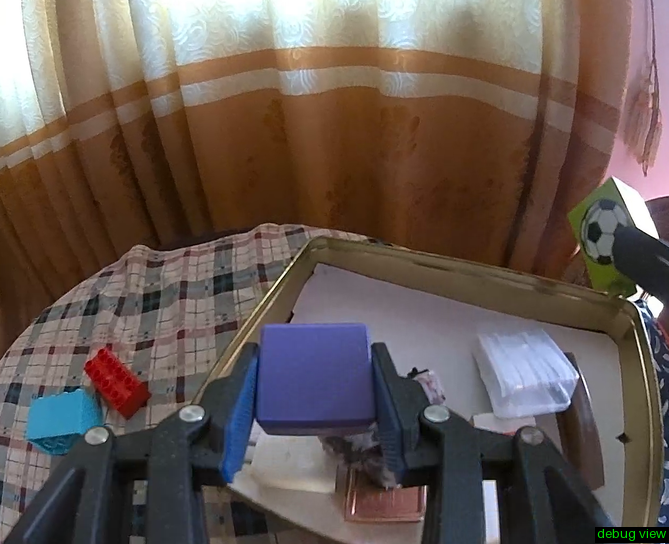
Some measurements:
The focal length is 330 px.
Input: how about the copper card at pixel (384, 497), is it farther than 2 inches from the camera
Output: Yes
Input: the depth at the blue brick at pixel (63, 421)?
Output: About 6.3 inches
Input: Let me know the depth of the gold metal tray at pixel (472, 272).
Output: About 9.2 inches
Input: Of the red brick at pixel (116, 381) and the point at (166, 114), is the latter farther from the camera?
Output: Yes
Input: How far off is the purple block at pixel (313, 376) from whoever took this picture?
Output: About 4.0 inches
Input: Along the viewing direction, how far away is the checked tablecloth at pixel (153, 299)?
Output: About 11.6 inches
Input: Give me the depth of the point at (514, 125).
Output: About 14.4 inches
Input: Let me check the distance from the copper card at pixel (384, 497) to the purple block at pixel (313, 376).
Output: About 3.9 inches
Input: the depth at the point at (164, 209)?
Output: About 22.5 inches
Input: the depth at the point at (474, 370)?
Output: About 8.4 inches
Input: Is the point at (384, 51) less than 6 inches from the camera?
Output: No
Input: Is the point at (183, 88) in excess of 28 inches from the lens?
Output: No
